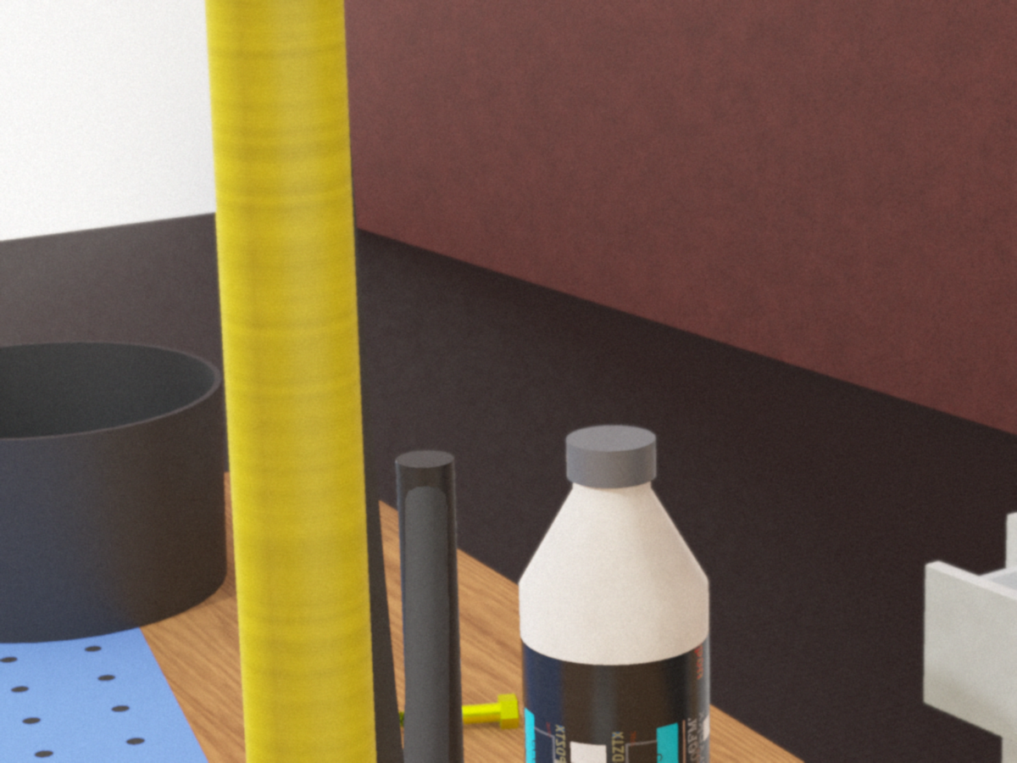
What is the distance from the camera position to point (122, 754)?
1.135m

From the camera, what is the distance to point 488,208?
543.0 centimetres

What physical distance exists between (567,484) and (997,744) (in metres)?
1.099

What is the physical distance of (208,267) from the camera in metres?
5.541

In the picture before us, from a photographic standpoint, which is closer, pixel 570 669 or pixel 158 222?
pixel 570 669

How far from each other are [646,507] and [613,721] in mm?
72

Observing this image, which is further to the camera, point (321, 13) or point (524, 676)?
point (524, 676)

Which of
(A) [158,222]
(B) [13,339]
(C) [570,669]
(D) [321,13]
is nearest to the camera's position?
(D) [321,13]

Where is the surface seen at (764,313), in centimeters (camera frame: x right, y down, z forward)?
(43.1, -11.5, 477.8)

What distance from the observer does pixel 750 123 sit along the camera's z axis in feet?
15.485

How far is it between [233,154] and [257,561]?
0.130ft

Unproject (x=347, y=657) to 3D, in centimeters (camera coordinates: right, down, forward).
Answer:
(-1.6, 2.7, 27.4)

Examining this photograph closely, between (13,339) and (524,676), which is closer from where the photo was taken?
(524,676)

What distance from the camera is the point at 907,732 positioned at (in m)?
3.210

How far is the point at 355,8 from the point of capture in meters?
5.709

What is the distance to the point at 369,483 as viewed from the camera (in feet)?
1.066

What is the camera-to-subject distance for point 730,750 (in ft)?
3.683

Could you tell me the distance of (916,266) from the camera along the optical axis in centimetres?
443.8

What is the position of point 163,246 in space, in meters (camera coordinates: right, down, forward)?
(-0.697, -0.274, 5.733)

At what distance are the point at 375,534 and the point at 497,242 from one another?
16.735ft

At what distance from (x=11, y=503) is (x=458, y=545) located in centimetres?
265.4

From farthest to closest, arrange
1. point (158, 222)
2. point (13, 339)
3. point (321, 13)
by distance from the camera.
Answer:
1. point (158, 222)
2. point (13, 339)
3. point (321, 13)

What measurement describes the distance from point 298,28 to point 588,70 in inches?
191.04
